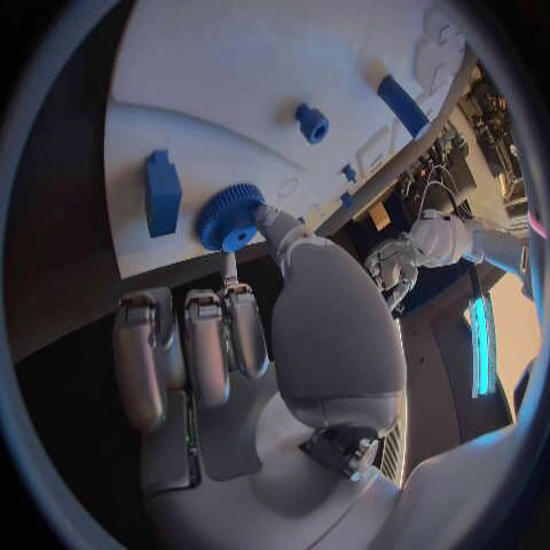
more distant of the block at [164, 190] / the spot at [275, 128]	the spot at [275, 128]
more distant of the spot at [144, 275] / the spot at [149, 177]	the spot at [144, 275]
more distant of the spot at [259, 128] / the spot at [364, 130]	the spot at [364, 130]
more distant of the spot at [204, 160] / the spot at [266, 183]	the spot at [266, 183]
